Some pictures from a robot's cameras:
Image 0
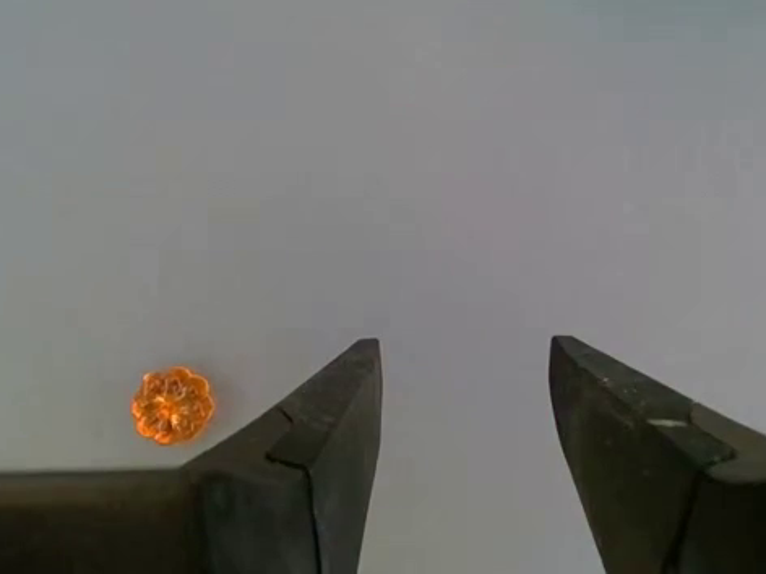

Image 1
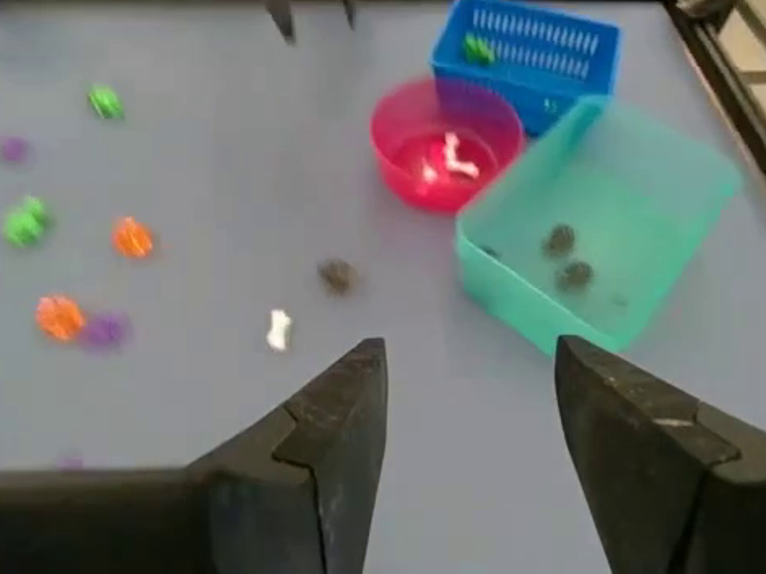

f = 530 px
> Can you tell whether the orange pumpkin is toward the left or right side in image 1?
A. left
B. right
A
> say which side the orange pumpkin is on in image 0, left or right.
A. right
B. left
B
